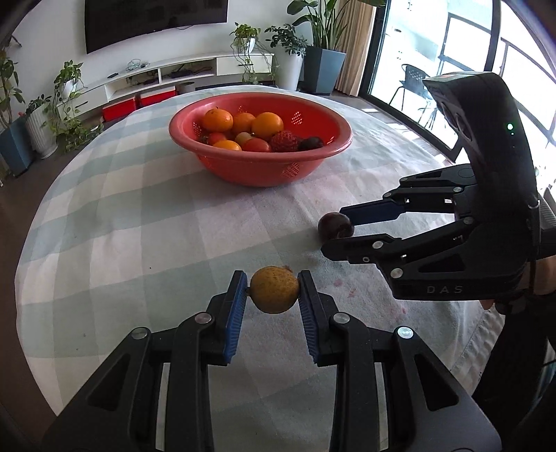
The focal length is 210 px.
| small yellow-orange fruit position in the image | (274, 290) |
| nearer the camera, the point at (347, 102) or the point at (203, 80) | the point at (203, 80) |
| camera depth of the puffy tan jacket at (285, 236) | not in frame |
| distance between the point at (125, 293) and the point at (297, 242) | 145mm |
| estimated depth of the red colander bowl at (243, 167) | 176mm |
